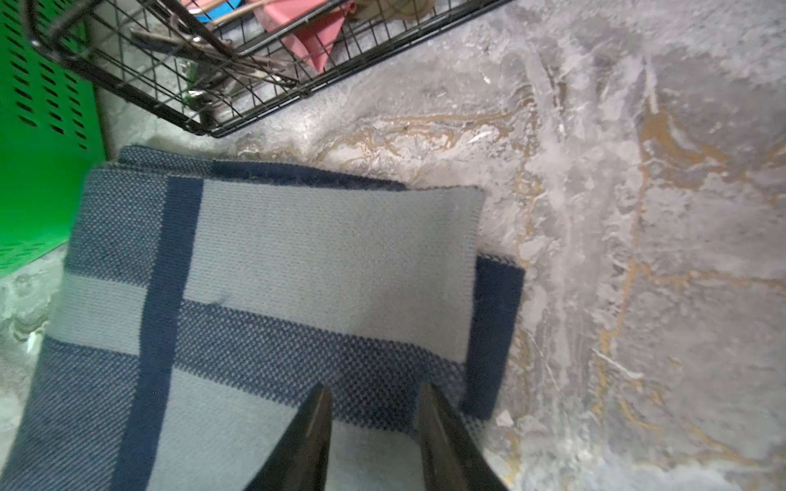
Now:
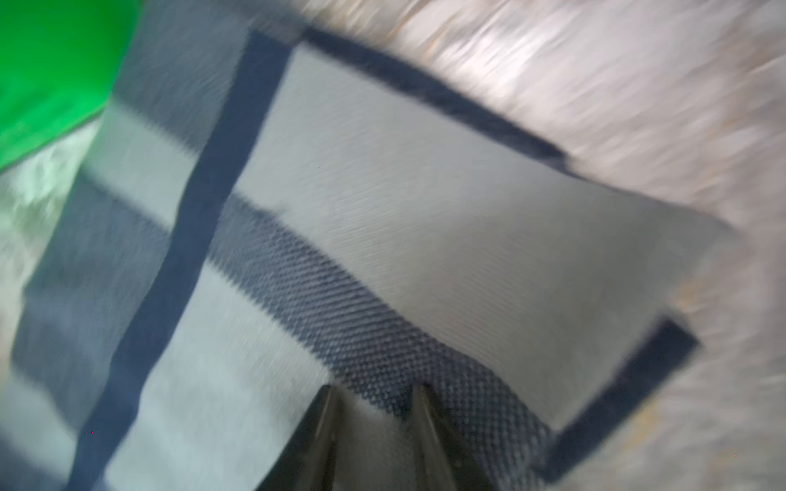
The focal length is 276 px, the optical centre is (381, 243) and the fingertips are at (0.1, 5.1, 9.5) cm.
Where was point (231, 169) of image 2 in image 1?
[177, 283]
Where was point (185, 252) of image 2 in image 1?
[155, 365]
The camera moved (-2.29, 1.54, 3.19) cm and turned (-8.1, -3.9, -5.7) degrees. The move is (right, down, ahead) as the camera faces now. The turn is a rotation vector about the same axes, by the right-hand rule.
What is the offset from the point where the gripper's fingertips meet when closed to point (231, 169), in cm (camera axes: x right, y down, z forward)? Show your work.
In image 1: (177, 283)
Lens distortion: small, but non-square pixels can throw off triangulation
Depth ≈ 10.5 cm
Right of the camera ≈ -5.7 cm
Down from the camera ≈ -2.6 cm
Offset = (right, down, depth) - fingertips = (-5.7, -2.6, 10.5) - (0.1, 5.1, 9.5) = (-5.8, -7.7, 1.0) cm
Between the fingers? no
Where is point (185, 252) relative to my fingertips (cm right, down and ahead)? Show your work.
In image 1: (155, 365)
Lens distortion: small, but non-square pixels can throw off triangulation
Depth ≈ 10.8 cm
Right of the camera = (x - centre x) * depth / focal length = (185 - 381) * 10.8 / 276 = -7.7 cm
Down from the camera = (y - centre y) * depth / focal length = (252 - 243) * 10.8 / 276 = 0.4 cm
Offset = (right, down, depth) - fingertips = (-7.7, 0.4, 10.8) - (0.1, 5.1, 9.5) = (-7.8, -4.7, 1.3) cm
Between the fingers? no
